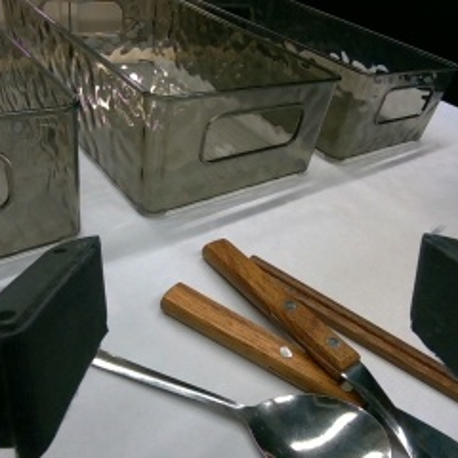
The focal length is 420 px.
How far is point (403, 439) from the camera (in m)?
0.158
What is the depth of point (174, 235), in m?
0.244
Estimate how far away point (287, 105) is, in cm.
26.4
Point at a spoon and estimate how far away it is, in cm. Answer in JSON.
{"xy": [302, 424], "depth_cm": 15.6}
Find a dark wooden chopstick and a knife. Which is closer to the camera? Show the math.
Dark wooden chopstick: at (388, 348), depth ~ 19.7 cm
Knife: at (334, 355), depth ~ 17.0 cm
Compare the depths: 17.0 < 19.7
Closer to the camera: knife
